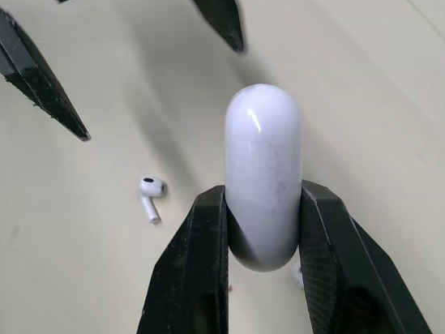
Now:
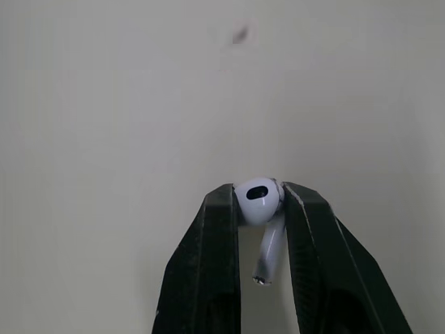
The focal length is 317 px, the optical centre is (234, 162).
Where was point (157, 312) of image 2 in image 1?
on the gripper
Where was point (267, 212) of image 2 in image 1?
moved
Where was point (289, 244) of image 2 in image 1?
on the gripper
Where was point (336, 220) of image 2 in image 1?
on the gripper
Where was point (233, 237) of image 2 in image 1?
on the gripper
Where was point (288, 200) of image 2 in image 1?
on the gripper
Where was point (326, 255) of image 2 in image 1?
on the gripper
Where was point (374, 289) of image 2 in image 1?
on the gripper
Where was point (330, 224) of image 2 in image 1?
on the gripper
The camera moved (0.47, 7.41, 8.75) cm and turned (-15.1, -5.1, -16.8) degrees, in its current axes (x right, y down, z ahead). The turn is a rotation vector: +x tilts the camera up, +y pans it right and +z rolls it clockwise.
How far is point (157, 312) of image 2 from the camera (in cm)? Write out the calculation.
Match in image 1: it moves with the camera, so can't triangulate
Depth by eye ~ 5.9 cm
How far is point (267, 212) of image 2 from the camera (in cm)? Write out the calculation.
Match in image 1: it moved, so can't triangulate
Depth by eye ~ 9.2 cm
